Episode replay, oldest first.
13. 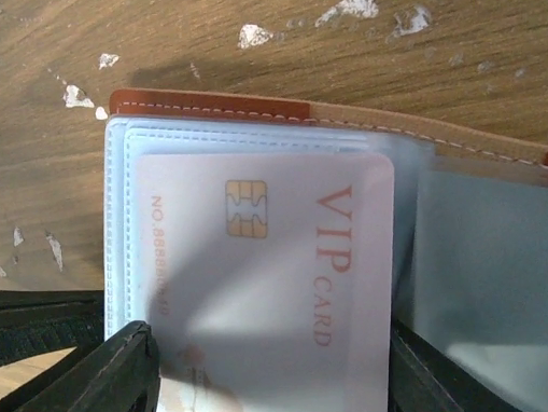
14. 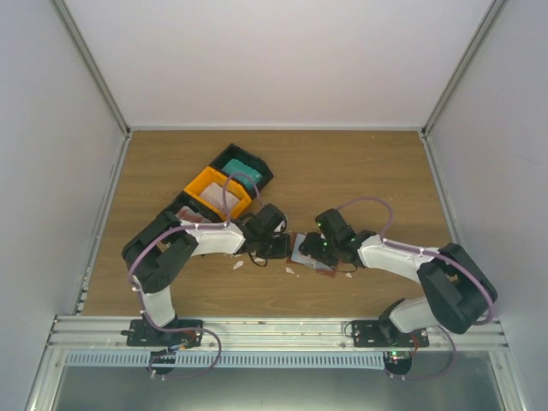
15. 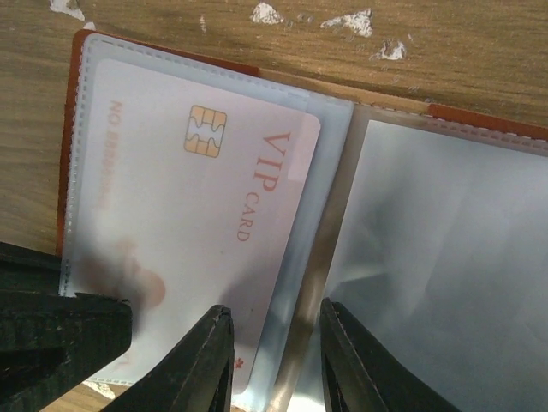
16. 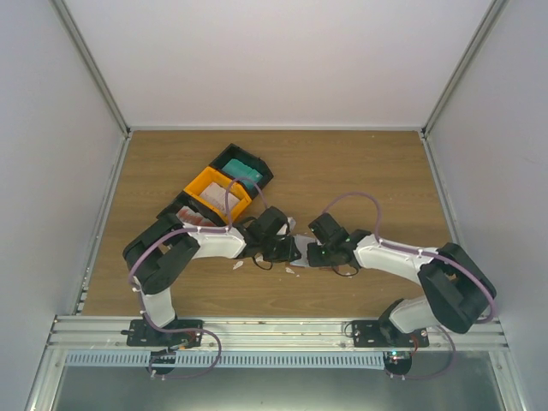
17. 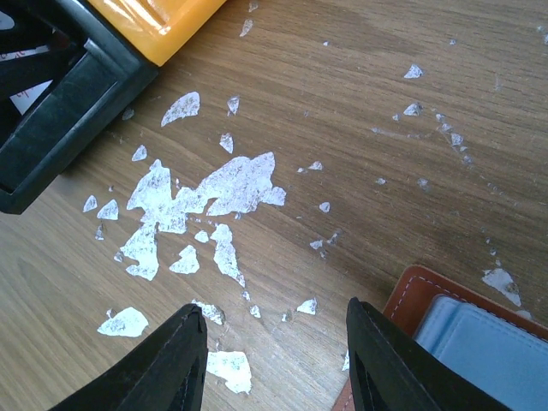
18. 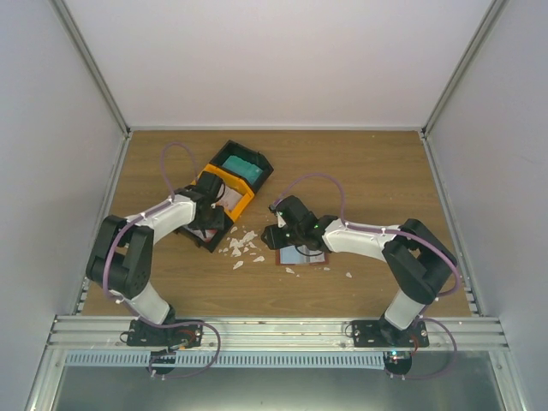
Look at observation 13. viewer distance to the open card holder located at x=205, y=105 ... 4.0 inches
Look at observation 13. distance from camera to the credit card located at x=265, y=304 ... 3.4 inches
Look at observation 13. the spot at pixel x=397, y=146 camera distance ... 3.2 inches
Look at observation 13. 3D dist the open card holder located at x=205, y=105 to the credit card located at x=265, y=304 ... 2.0 inches
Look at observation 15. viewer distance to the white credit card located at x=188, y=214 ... 3.5 inches
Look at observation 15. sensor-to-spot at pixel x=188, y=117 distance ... 3.2 inches
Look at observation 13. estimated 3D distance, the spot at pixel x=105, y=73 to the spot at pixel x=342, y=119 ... 2.9 inches
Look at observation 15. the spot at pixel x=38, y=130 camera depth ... 4.5 inches
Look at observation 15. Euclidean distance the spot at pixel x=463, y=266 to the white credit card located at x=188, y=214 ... 2.8 inches
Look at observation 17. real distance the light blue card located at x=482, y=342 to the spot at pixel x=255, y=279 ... 3.5 inches
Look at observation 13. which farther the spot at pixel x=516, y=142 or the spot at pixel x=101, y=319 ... The spot at pixel x=101, y=319
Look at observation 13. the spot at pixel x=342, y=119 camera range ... 3.5 inches
